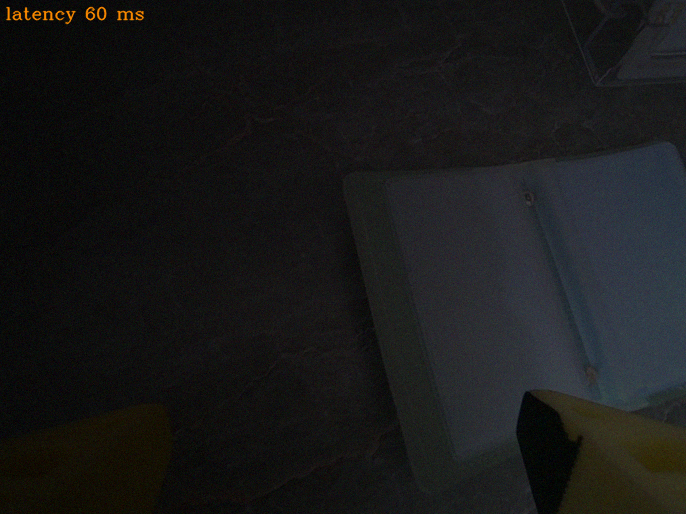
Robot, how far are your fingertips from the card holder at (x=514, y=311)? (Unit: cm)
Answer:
The card holder at (x=514, y=311) is located 8.6 cm from the end effector's fingertips.
